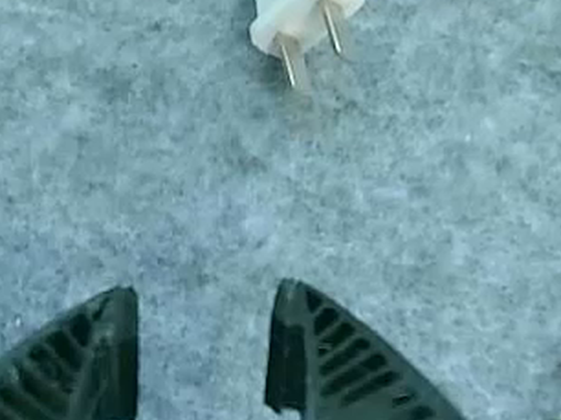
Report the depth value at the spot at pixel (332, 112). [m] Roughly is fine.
Roughly 0.18 m.
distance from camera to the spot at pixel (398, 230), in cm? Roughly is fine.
Approximately 17 cm.
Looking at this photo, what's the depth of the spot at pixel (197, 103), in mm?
Roughly 178 mm.
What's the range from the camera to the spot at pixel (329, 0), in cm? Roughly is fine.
17 cm from the camera.
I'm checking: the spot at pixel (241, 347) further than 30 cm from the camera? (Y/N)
N
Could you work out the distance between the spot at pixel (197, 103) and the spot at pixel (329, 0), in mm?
About 36 mm apart.
